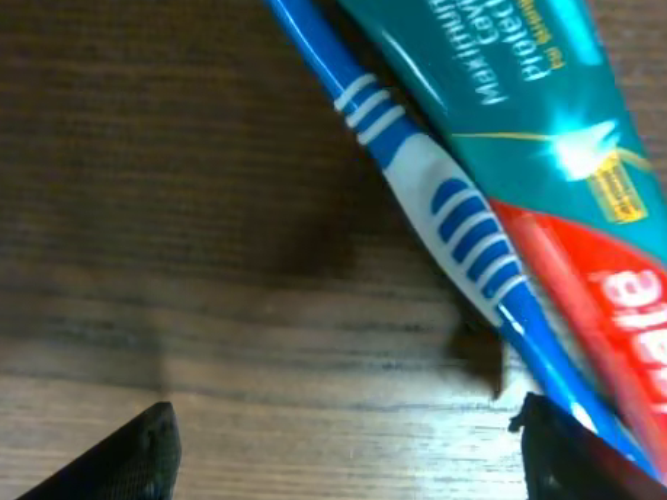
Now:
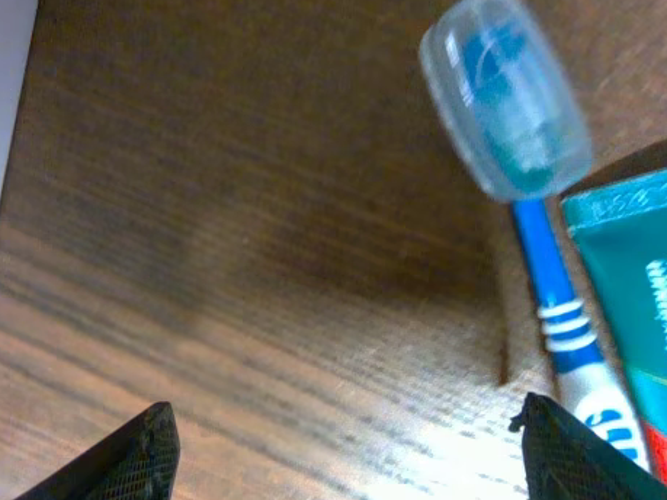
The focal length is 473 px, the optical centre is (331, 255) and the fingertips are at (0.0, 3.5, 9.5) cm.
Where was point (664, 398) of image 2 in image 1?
[491, 157]
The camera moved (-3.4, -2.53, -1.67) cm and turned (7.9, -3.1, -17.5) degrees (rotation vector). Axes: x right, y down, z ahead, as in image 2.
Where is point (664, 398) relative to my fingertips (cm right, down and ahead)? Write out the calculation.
Match in image 1: (491, 157)
Lens distortion: small
Without the rotation = (491, 157) rotated by (-7.9, 3.1, 17.5) degrees = (530, 278)
Shift in x = 530 − 664 = -134 px
Pixels from centre = 530 − 331 = 199 px
Depth = (focal length × move right − pixels from centre × move ahead) ÷ shift = (473 × (-3.4) − 199 × (-1.67)) ÷ (-134) = (-1608.2 − (-332.33)) ÷ (-134) = -1275.87 ÷ (-134) = 9.5 cm
Right of the camera = (x − centre x) × depth ÷ focal length = (664 − 331) × 9.5 ÷ 473 = 6.7 cm
Down from the camera = (y − centre y) × depth ÷ focal length = (398 − 255) × 9.5 ÷ 473 = 2.9 cm
From the fingertips = (right, down, depth) − fingertips = (6.7, 2.9, 9.5) − (0.0, 3.5, 9.5) = (6.7, -0.6, 0.0) cm
Is that point where the fingertips would close? no
